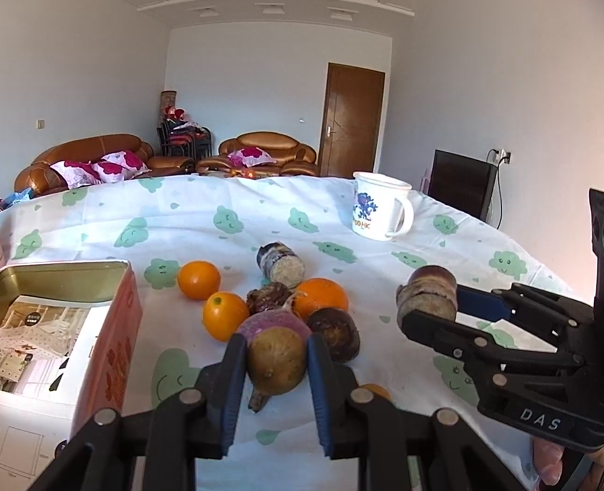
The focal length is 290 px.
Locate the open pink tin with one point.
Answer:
(29,338)

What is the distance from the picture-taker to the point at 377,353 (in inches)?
8.15

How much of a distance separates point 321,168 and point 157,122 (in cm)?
268.4

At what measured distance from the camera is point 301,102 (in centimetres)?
390.9

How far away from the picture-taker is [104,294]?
0.663 feet

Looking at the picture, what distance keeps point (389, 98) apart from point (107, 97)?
12.677ft

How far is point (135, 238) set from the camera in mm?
336

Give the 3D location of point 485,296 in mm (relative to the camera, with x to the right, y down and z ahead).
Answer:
(120, 30, 156)

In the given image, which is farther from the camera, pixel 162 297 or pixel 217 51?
pixel 217 51

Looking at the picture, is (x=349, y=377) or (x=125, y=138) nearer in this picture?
(x=349, y=377)

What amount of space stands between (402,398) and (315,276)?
0.552 ft

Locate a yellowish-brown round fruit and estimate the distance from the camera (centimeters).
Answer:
(276, 362), 10.3 centimeters

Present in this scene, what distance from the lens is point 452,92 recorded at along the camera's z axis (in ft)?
6.748

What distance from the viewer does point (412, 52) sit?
2.823m

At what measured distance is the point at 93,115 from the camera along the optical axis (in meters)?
2.368

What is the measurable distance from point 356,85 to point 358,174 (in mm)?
4176

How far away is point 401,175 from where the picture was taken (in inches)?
134.74

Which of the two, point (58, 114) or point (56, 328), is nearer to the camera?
point (56, 328)

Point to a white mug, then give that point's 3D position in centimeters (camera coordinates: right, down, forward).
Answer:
(380, 213), at (12.2, -5.1, 42.9)

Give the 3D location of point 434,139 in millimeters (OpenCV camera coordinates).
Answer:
(1343, -1082, 2519)
